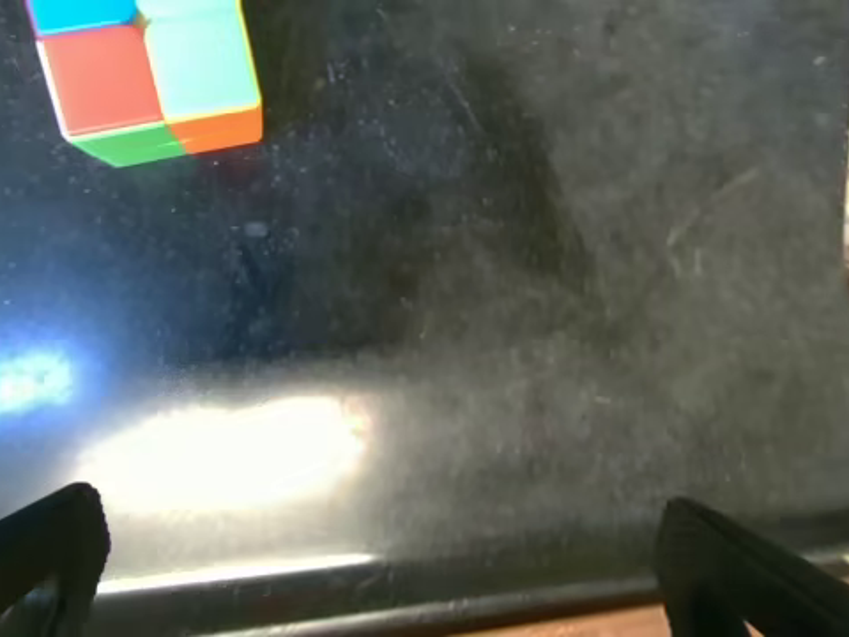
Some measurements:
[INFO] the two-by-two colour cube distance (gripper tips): 119 mm
